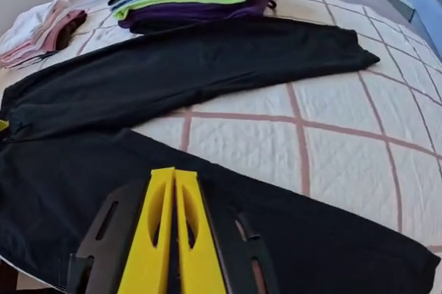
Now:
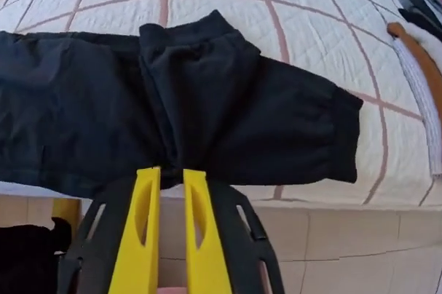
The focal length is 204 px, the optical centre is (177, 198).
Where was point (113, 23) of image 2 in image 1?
[250, 158]
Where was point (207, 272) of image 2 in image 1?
moved
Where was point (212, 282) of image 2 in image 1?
moved
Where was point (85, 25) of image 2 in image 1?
[212, 148]
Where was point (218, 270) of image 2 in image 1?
moved
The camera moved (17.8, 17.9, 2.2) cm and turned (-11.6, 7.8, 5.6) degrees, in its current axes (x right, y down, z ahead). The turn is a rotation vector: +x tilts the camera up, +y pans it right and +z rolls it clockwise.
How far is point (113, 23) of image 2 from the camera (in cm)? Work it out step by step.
Match in image 1: (250, 158)
Lens distortion: too large to triangulate
Depth by eye: about 27.6 cm
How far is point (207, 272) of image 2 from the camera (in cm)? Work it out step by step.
Match in image 1: it moved, so can't triangulate
Depth by eye: about 7.1 cm
